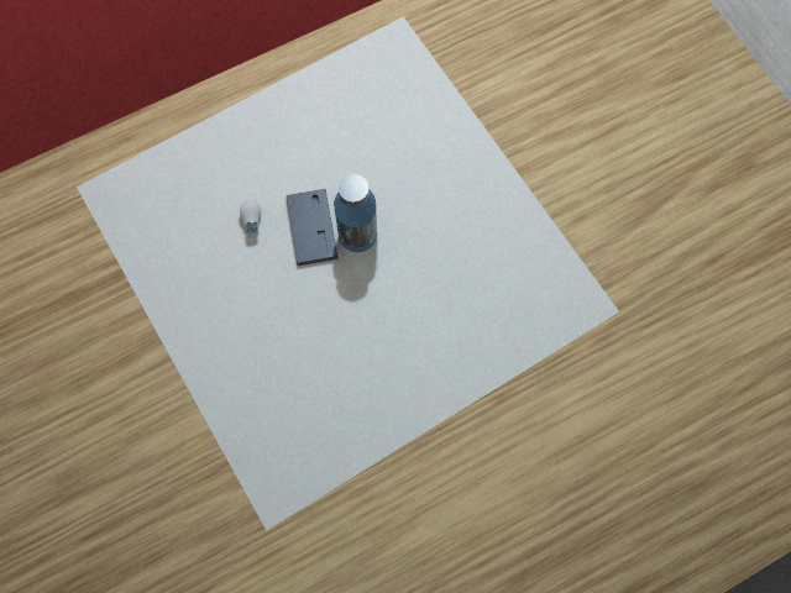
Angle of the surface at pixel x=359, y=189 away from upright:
89°
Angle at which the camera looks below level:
72°
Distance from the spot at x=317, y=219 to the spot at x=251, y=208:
7.3 cm
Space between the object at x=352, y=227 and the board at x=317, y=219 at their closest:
0.5 cm
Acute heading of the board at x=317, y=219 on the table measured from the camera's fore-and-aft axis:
11°
